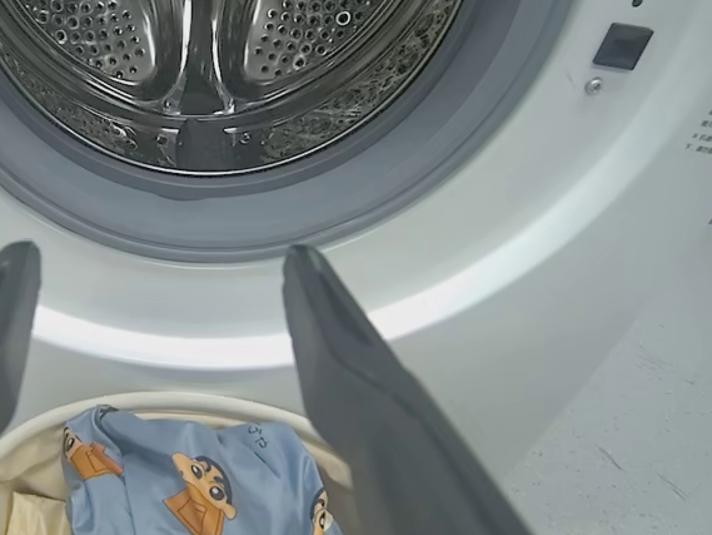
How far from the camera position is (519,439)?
1.811ft

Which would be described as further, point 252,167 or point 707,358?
point 707,358

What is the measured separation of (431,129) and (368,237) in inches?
3.14

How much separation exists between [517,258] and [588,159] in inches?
2.81

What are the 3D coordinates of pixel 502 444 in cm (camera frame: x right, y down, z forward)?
(11.0, 13.9, 55.4)

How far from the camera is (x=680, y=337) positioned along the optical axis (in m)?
1.016

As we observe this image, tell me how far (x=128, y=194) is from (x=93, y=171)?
0.028 meters

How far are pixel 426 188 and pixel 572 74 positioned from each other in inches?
3.75

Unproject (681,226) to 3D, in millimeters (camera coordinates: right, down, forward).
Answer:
(184, -26, 415)

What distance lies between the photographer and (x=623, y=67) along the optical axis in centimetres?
35.2

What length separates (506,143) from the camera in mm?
374

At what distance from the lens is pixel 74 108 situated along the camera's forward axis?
369mm

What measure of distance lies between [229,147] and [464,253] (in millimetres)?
167

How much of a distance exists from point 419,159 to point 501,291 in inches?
4.13

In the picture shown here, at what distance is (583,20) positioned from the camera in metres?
0.330

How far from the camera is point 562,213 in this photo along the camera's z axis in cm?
40.4

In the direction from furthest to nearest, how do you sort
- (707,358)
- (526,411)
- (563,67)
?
(707,358) → (526,411) → (563,67)

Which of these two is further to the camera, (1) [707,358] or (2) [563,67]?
(1) [707,358]

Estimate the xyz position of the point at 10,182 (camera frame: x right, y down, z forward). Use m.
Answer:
(-0.197, -0.047, 0.320)

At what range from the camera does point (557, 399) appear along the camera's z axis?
51.9 centimetres

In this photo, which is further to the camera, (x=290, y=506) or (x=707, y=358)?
(x=707, y=358)

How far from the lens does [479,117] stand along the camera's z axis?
0.354 metres

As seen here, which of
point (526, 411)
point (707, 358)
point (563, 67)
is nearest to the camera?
point (563, 67)
